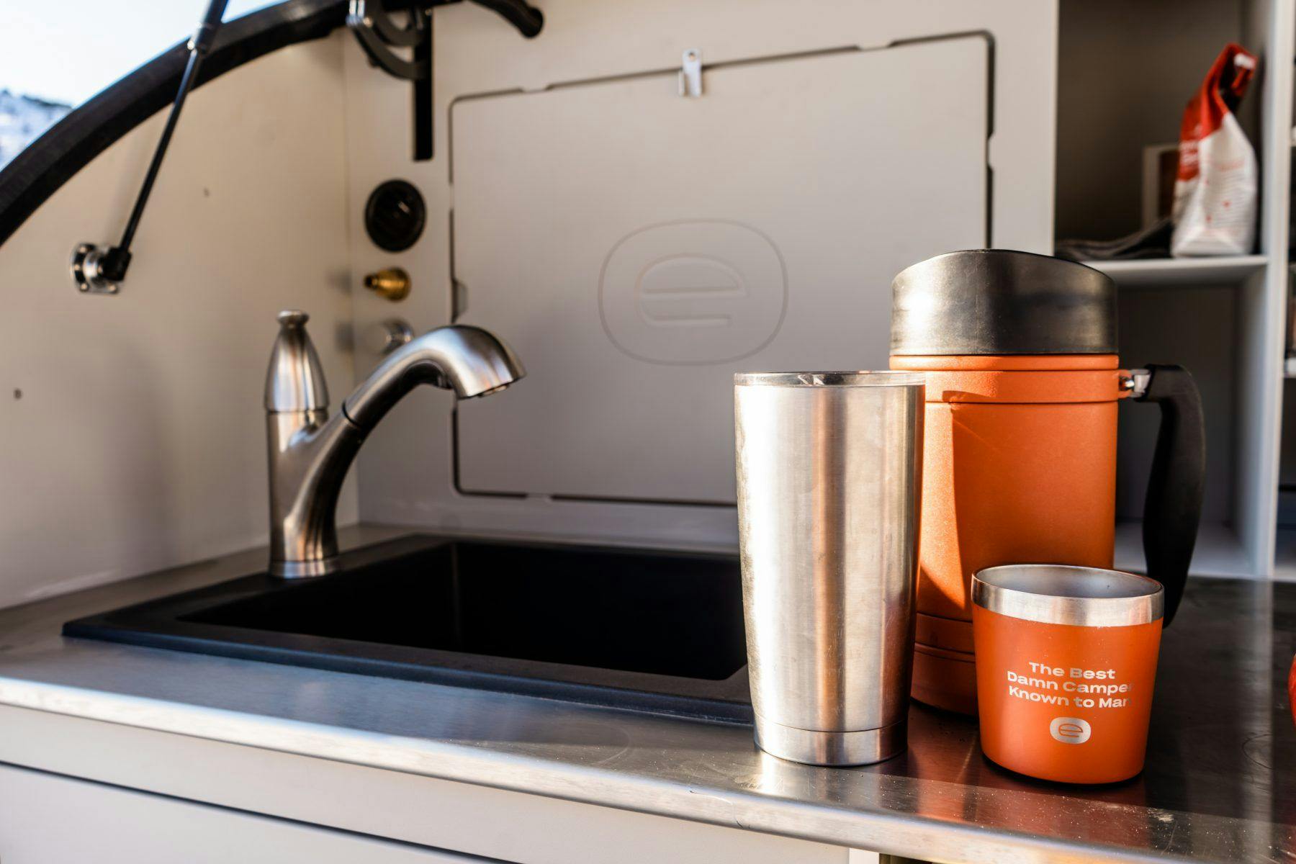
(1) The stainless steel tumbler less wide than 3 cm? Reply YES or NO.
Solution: NO
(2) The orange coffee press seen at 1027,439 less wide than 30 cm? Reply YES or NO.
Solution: YES
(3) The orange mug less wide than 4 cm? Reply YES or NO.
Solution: NO
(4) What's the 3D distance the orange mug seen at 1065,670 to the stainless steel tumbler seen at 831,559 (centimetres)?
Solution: 11.3
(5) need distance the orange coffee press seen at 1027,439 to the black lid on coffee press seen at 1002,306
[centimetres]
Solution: 6.7
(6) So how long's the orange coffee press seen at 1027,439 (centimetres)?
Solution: 23.0
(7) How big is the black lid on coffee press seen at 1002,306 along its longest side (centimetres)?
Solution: 10.9
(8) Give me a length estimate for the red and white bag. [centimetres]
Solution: 15.8
